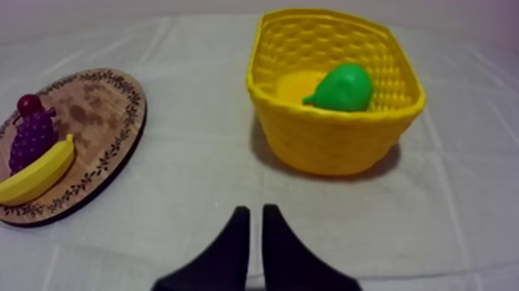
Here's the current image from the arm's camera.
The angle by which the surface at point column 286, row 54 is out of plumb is 14 degrees.
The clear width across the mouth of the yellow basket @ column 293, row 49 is 21 cm.
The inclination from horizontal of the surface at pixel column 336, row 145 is 82 degrees.
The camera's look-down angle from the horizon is 49 degrees.
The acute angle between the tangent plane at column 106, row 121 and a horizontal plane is 10 degrees.
